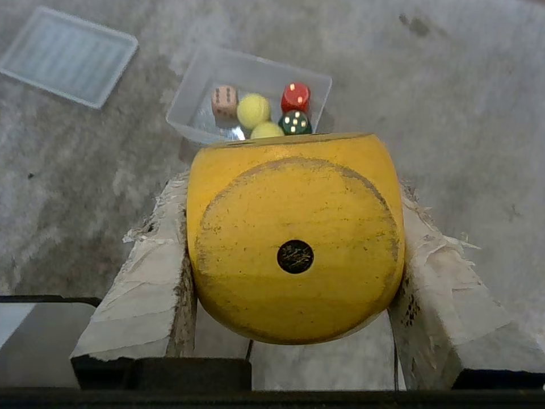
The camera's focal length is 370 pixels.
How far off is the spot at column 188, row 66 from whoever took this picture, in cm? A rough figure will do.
That's 76cm.

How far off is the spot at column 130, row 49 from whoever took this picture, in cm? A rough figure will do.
That's 78cm.

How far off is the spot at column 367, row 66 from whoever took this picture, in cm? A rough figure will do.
That's 75cm.

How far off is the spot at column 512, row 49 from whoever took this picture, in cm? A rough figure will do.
That's 76cm.

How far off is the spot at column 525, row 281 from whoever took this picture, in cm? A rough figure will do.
That's 64cm.

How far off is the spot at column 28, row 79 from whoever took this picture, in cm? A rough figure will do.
That's 77cm.

